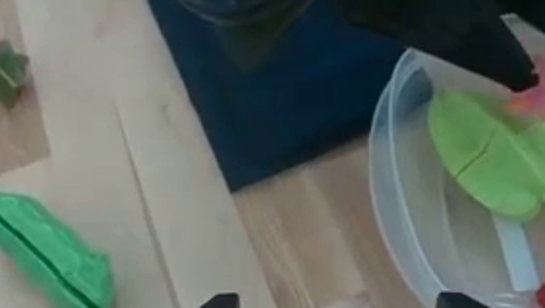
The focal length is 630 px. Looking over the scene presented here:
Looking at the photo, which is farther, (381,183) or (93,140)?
(93,140)

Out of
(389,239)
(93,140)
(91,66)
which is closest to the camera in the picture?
(389,239)

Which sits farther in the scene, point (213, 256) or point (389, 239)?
point (213, 256)

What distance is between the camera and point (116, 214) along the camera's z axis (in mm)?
342

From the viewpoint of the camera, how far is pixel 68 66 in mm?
406

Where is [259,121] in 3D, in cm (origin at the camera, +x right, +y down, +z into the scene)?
(-0.7, -1.8, 35.5)

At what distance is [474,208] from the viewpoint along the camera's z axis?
0.317 meters

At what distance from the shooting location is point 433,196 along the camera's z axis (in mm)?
324

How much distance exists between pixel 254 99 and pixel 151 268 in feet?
0.365

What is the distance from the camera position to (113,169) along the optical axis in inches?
14.08

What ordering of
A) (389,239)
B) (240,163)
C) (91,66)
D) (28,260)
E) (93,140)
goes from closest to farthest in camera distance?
1. (389,239)
2. (28,260)
3. (240,163)
4. (93,140)
5. (91,66)

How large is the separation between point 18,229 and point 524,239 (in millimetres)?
248

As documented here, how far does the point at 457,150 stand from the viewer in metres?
0.297

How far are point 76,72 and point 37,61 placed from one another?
1.19 inches

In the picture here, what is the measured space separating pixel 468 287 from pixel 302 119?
126mm

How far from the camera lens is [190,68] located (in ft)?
1.270

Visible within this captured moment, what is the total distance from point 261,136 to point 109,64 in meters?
0.120

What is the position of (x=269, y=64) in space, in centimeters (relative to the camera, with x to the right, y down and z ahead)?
(-0.2, -5.1, 37.7)

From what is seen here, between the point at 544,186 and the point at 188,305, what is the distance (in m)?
0.175

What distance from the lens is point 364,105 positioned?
351mm

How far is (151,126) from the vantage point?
37.2 centimetres

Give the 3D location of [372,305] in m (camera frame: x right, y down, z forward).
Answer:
(0.048, 0.073, 0.298)

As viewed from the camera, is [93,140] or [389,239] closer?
[389,239]
